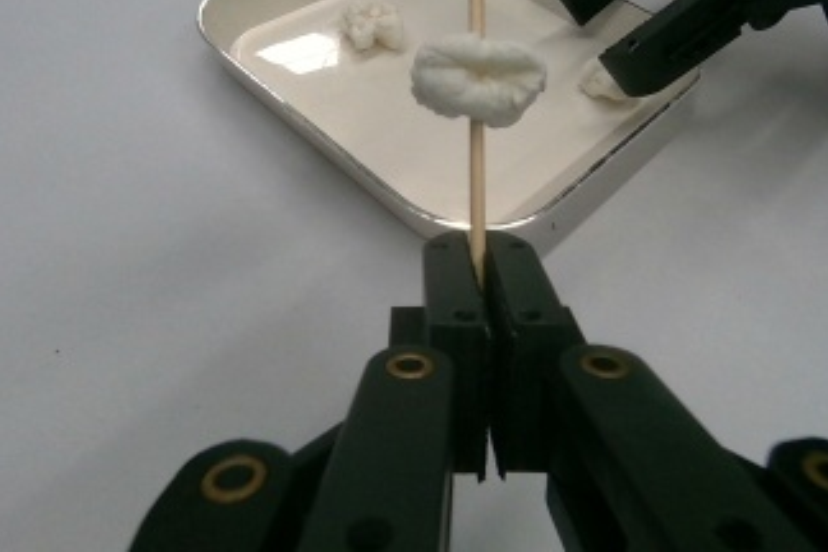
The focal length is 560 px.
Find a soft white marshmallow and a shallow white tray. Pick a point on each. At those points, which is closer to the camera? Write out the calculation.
Soft white marshmallow: pixel (476, 75), depth ~ 9.1 cm
Shallow white tray: pixel (581, 141), depth ~ 20.0 cm
Comparison: 9.1 < 20.0
Closer: soft white marshmallow
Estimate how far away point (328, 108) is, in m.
0.198
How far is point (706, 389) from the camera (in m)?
0.149
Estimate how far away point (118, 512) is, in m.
0.117
